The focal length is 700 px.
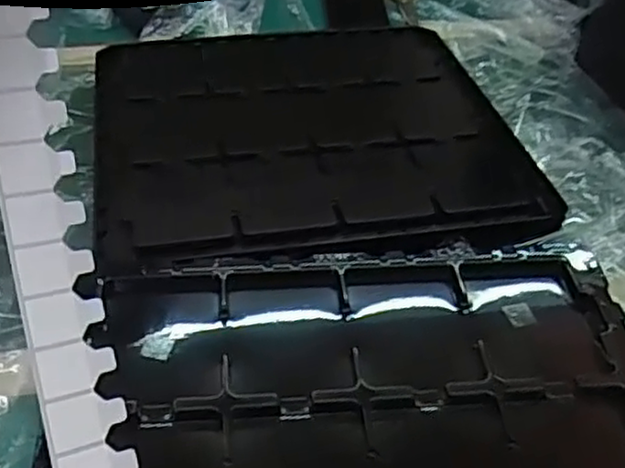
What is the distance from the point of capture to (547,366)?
453 mm

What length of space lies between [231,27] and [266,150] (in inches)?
10.54

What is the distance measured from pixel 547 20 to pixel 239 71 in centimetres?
36.9

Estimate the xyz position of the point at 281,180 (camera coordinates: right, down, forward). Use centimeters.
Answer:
(-2.6, -4.5, 58.7)

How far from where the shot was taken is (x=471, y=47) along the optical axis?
83.6cm

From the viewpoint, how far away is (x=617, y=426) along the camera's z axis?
0.42 meters

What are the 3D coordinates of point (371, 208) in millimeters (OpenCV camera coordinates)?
(48, -20, 569)

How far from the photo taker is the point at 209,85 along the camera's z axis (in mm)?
698

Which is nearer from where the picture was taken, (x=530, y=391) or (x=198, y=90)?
(x=530, y=391)

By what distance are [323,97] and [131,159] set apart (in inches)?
8.10

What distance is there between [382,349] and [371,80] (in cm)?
35.9

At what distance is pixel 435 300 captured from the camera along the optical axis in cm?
48.7

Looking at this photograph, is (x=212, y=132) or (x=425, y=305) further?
(x=212, y=132)

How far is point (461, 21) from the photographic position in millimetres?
875

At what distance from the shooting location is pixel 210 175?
1.928 feet

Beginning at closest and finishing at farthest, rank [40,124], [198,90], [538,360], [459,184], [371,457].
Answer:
[40,124], [371,457], [538,360], [459,184], [198,90]

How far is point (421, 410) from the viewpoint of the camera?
16.86 inches

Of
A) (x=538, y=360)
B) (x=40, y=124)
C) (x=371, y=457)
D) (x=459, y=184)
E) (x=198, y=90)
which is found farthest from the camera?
(x=198, y=90)

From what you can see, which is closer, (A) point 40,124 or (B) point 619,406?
(A) point 40,124

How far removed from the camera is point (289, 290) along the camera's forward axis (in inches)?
19.05

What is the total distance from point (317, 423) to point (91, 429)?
0.18m

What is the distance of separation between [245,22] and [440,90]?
26.6cm

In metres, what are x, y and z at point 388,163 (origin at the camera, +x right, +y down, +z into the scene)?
(0.066, -0.061, 0.608)
